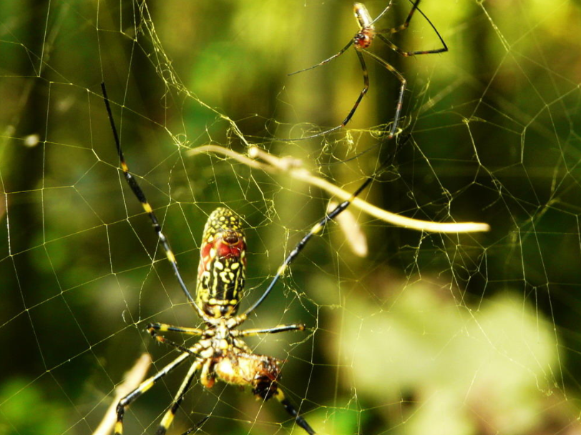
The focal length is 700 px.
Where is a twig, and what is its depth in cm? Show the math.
Pixel: (333, 189)
Edges: (197, 147), (488, 228)
Size in pixels = √((488 − 197)² + (228 − 147)²) = 302 px
True size ≈ 3.9 cm
Distance = focal length × true size ÷ size in pixels = 700 × 3.9 ÷ 302 = 9.0 cm
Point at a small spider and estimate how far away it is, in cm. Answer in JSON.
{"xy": [366, 43], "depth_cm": 8.5}
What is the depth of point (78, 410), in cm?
10.4
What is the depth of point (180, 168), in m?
0.107
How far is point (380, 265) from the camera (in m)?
0.110
